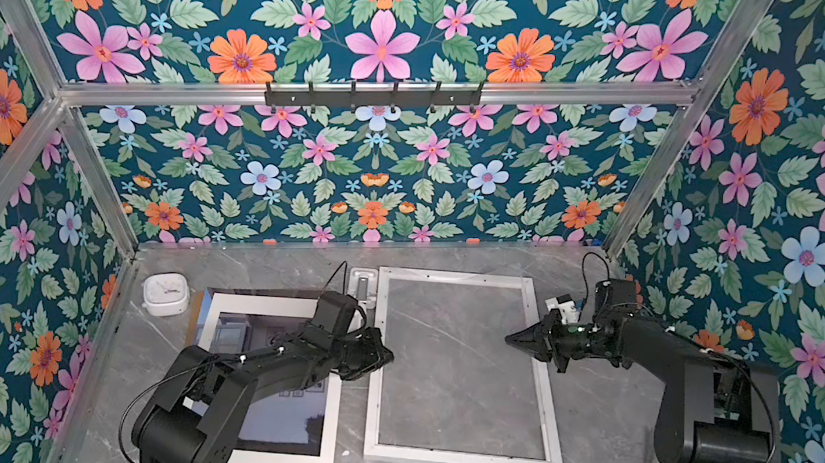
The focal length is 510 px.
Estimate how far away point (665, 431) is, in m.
0.549
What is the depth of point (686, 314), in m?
1.008
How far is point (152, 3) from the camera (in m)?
0.832
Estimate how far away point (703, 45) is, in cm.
89.1
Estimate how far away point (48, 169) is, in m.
0.953
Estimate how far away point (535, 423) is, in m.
0.932
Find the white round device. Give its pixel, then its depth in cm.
(165, 293), 108.9 cm
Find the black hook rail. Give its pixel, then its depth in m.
(311, 98), 0.938 m
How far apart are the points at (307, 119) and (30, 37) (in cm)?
48.8
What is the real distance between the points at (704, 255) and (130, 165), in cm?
116.3
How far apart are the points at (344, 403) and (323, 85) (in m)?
0.603
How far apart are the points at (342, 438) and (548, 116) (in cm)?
74.2
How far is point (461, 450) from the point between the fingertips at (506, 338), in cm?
22.2
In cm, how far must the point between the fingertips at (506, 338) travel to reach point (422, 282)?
25.3
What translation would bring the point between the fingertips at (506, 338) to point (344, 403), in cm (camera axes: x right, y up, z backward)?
-30.3, -12.4, -1.4
